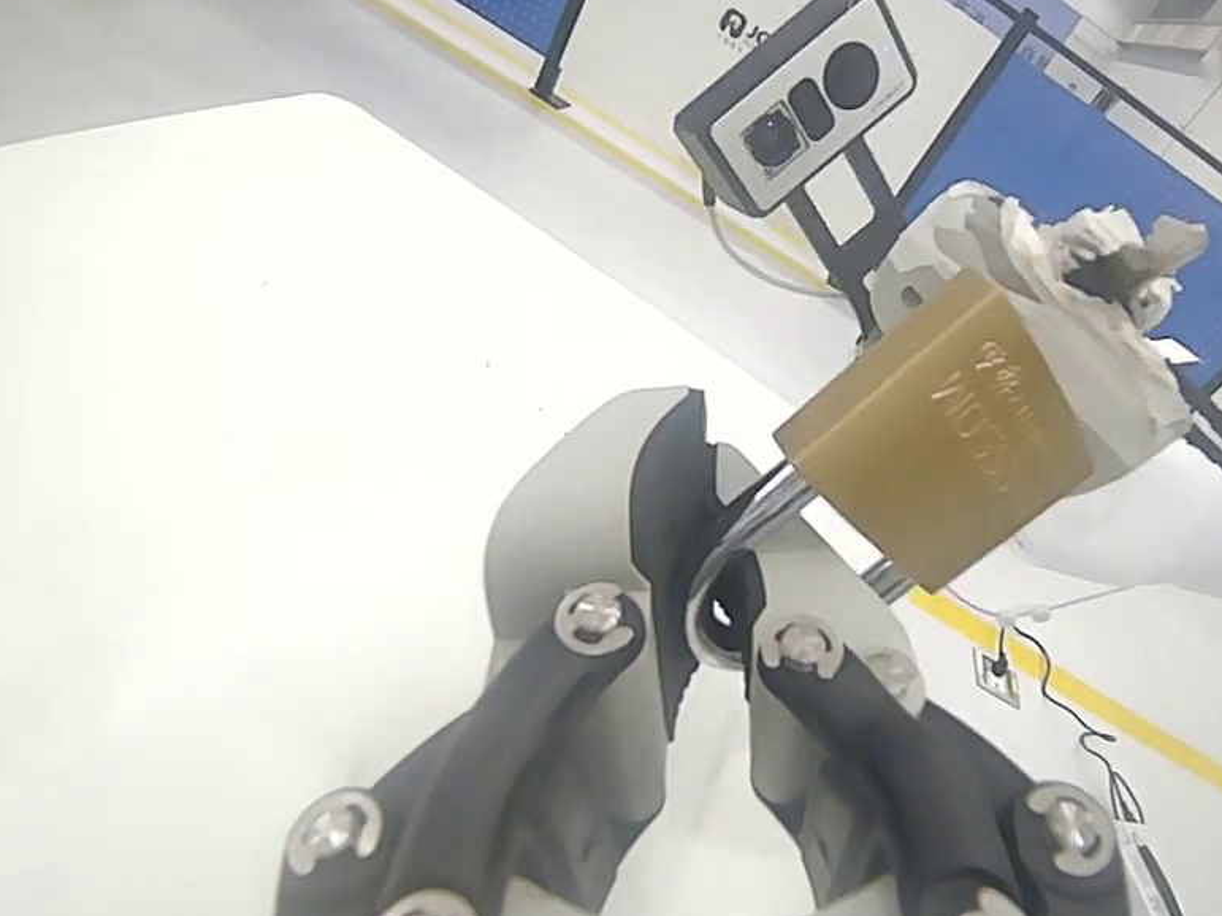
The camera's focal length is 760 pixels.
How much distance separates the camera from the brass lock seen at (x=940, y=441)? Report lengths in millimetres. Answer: ~116 millimetres
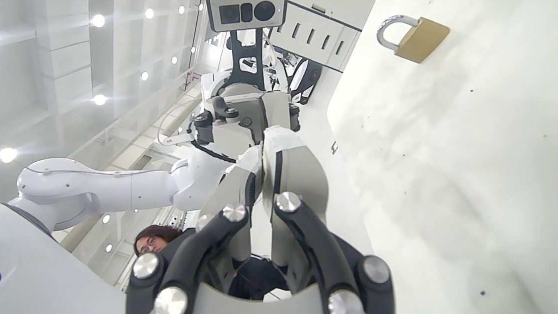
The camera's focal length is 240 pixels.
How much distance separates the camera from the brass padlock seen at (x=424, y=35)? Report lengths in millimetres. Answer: ~240 millimetres
